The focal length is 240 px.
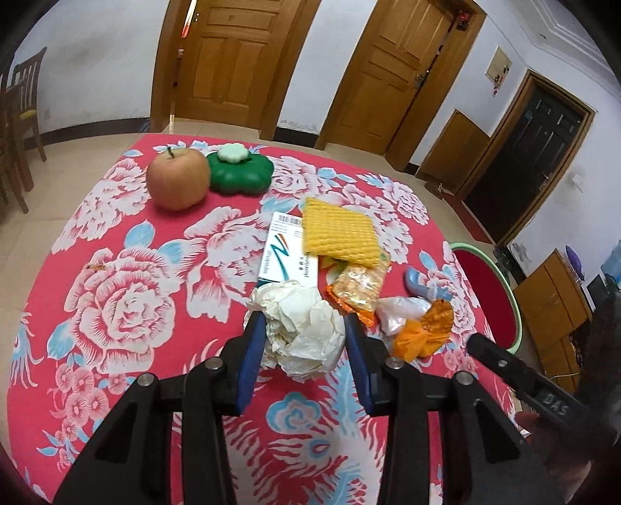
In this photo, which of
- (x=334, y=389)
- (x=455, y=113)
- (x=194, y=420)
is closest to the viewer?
(x=194, y=420)

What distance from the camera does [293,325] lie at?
4.26 inches

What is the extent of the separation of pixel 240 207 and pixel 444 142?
97.30 inches

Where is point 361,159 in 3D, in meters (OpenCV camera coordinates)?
(0.489, -0.885, 2.003)

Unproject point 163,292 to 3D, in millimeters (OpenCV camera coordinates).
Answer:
(-116, 29, 166)

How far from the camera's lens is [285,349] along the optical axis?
0.350ft

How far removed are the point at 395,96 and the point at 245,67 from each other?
1.369 m

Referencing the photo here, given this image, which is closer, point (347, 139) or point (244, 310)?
point (244, 310)

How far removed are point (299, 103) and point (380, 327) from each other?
1.762 m

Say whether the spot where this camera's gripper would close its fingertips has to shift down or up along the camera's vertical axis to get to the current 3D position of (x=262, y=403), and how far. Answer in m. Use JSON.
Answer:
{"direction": "down", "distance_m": 0.065}

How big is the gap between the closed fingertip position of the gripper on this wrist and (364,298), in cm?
9.1

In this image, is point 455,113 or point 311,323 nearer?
point 311,323

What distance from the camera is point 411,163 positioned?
84.37 inches

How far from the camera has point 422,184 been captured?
2186 millimetres

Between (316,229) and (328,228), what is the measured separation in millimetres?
13

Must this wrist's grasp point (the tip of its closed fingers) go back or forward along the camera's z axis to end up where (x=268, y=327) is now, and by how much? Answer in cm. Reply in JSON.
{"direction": "back", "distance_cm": 1.9}

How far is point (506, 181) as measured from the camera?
187.8cm

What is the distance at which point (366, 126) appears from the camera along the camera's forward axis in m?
1.994

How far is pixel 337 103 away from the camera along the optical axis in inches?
61.23

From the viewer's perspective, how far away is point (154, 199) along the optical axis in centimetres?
19.8

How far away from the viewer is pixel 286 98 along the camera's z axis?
1.447 m

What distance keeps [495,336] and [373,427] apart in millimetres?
408

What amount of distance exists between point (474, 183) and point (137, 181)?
10.286 ft

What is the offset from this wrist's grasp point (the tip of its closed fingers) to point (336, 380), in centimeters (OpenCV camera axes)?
(2.3, 6.0, 3.5)

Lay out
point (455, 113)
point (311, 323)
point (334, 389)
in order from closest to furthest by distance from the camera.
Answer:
point (311, 323) < point (334, 389) < point (455, 113)

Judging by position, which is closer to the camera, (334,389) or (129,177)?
(334,389)

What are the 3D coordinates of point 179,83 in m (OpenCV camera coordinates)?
(-1.040, -1.410, 1.350)
